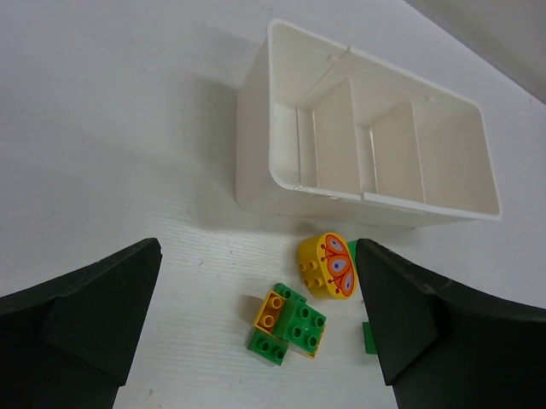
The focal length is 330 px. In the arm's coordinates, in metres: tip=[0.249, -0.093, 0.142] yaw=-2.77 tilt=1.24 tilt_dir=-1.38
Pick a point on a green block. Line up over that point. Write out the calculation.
Green block: at (300, 324)
Going straight down, the gripper lands at: (185, 275)
Error right in the picture ≈ 0.081 m
Error up in the picture ≈ -0.038 m
Picture right, in the arm's axes = (cos(yaw), sin(yaw)) = (cos(-2.77), sin(-2.77)) = (-0.932, -0.363)
Picture up, in the arm's axes = (-sin(yaw), cos(yaw)) = (0.363, -0.932)
Move = error right × picture right + error up × picture up = 0.081 × (-0.932, -0.363) + (-0.038) × (0.363, -0.932) = (-0.089, 0.006) m
Target = tip + move = (0.249, -0.093) + (-0.089, 0.006) = (0.160, -0.087) m
Distance to move = √((-0.089)² + 0.006²) = 0.089 m
Lined up already (within 0.02 m)? 0.089 ≥ 0.02, so no
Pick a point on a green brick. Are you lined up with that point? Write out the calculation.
Green brick: at (283, 290)
Going straight down, the gripper lands at: (185, 275)
Error right in the picture ≈ 0.085 m
Error up in the picture ≈ -0.010 m
Picture right, in the arm's axes = (cos(yaw), sin(yaw)) = (cos(-2.77), sin(-2.77)) = (-0.932, -0.363)
Picture up, in the arm's axes = (-sin(yaw), cos(yaw)) = (0.363, -0.932)
Move = error right × picture right + error up × picture up = 0.085 × (-0.932, -0.363) + (-0.010) × (0.363, -0.932) = (-0.083, -0.022) m
Target = tip + move = (0.249, -0.093) + (-0.083, -0.022) = (0.166, -0.115) m
Distance to move = √((-0.083)² + (-0.022)²) = 0.086 m
Lined up (within 0.02 m)? 0.086 ≥ 0.02, so no
